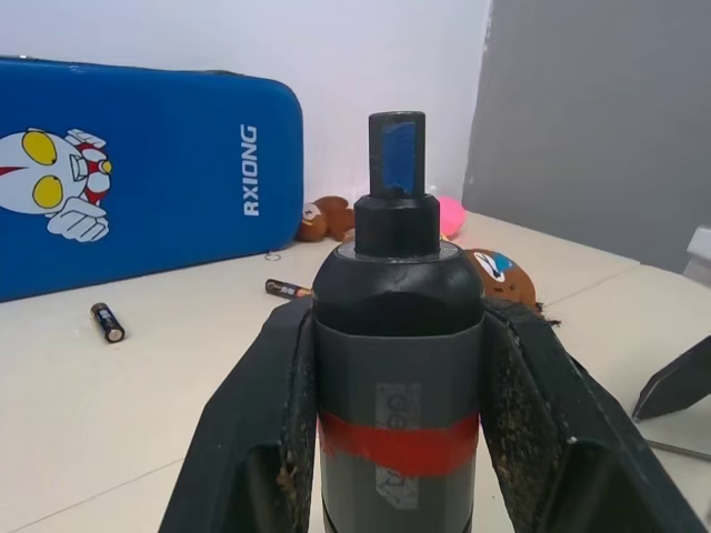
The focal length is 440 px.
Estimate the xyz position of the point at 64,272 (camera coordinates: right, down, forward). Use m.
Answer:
(-0.253, 0.005, 0.382)

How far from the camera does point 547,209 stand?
0.810 meters

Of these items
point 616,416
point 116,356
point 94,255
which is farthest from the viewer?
point 94,255

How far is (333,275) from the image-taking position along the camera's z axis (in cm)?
8.1

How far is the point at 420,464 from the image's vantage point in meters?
0.080

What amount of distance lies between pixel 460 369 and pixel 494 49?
2.899 ft

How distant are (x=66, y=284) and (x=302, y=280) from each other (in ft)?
0.700

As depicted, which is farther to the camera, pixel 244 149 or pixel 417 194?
pixel 244 149

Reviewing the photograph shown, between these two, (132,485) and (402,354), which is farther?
(132,485)

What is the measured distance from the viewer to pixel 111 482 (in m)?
0.214

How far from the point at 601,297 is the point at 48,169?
54.0 cm

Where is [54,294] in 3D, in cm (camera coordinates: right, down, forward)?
(-26.1, 2.4, 38.1)

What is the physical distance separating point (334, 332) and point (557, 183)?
81.3 centimetres

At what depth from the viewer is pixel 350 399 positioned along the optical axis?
0.080 metres

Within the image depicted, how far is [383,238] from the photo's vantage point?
0.080m

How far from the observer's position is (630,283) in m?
0.514

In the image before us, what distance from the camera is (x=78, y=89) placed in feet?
1.154
